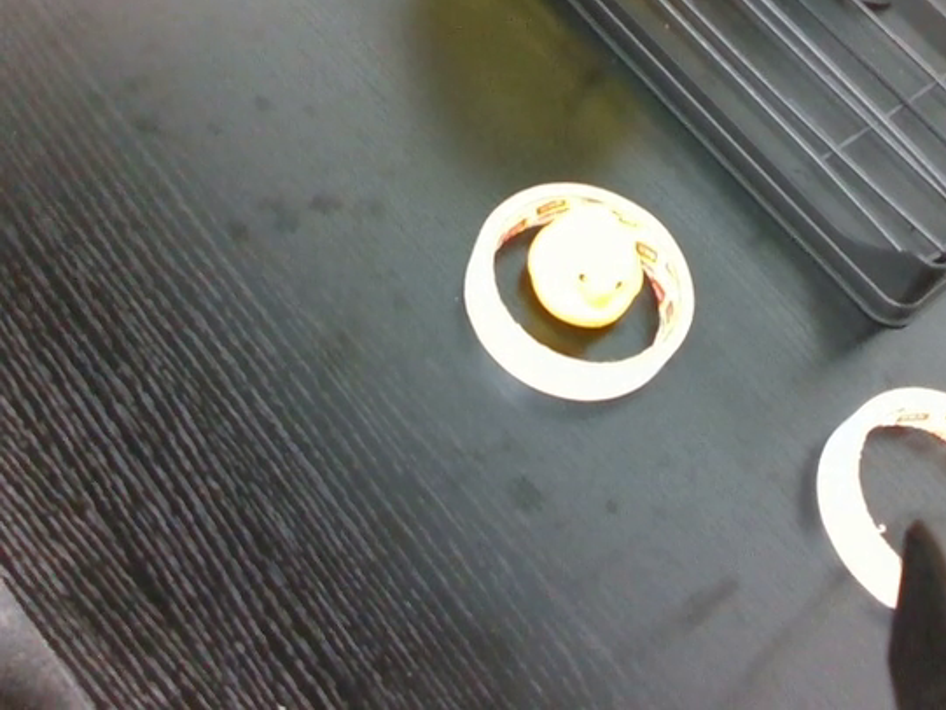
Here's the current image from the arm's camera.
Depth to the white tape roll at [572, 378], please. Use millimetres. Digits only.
420

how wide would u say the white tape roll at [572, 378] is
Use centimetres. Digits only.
9.4

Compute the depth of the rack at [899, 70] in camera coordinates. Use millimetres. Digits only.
578

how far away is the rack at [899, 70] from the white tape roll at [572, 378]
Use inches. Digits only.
11.3

